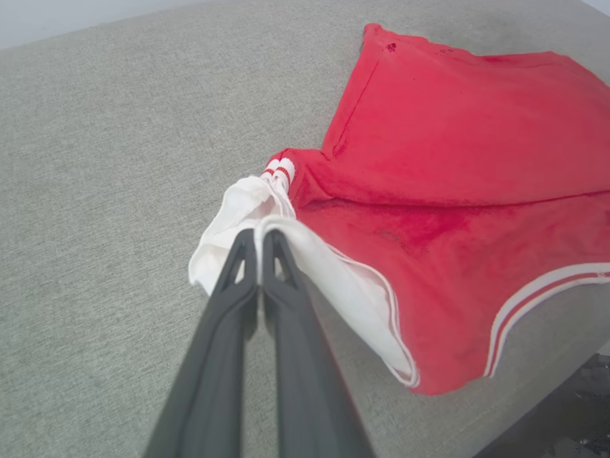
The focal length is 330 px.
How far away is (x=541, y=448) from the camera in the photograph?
0.424 m

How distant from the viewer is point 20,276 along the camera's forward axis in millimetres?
190

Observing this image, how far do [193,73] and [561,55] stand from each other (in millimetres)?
389

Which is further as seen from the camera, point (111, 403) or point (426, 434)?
point (426, 434)

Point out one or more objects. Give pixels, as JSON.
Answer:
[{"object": "bunched white sleeve", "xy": [234, 207]}]

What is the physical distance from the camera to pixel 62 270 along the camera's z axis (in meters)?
0.195

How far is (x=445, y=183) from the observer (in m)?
0.252

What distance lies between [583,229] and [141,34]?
448 mm

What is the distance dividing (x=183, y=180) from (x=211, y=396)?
20.1 centimetres

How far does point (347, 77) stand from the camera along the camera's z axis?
0.310m

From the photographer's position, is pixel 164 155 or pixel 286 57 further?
pixel 286 57

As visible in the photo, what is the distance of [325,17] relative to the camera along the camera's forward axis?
36.9 cm

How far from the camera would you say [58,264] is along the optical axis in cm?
19.6

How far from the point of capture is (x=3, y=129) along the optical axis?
24.6 centimetres

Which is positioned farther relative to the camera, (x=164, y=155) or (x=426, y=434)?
(x=164, y=155)

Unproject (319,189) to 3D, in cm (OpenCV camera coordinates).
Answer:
(1.0, -2.7, 22.6)

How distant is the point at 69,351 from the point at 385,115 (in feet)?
0.936

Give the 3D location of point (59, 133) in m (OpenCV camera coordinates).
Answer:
(-0.197, -0.077, 0.246)
